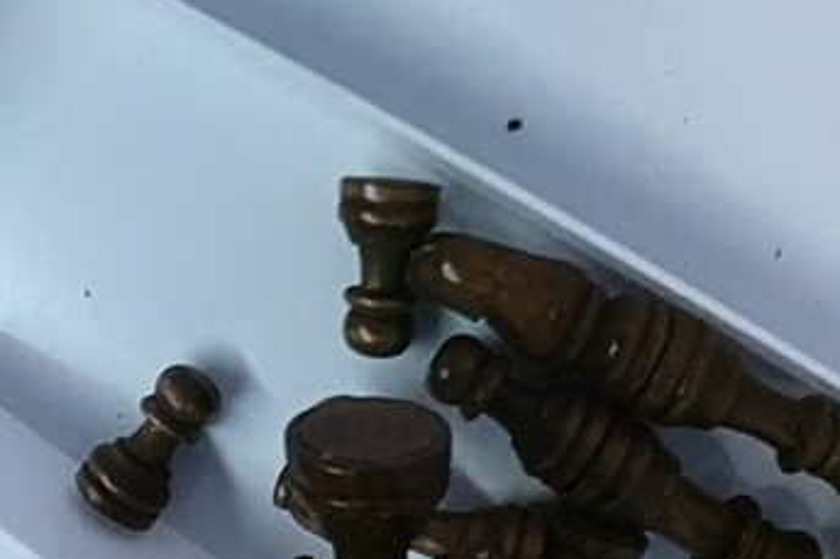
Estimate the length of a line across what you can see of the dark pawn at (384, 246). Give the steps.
Actual size ≈ 2.7 cm
Opposite edges: (373, 354), (391, 179)
Size in pixels = √((391 − 373)² + (354 − 179)²) = 176 px
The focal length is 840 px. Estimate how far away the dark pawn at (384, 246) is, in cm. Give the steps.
Distance = focal length × actual size / size in pixels = 840 × 2.7 / 176 = 12.9 cm
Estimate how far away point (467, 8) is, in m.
0.137
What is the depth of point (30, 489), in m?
0.124
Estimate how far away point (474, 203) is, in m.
0.135
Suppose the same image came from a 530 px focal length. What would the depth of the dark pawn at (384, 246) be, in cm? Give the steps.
Distance = focal length × actual size / size in pixels = 530 × 2.7 / 176 = 8.1 cm
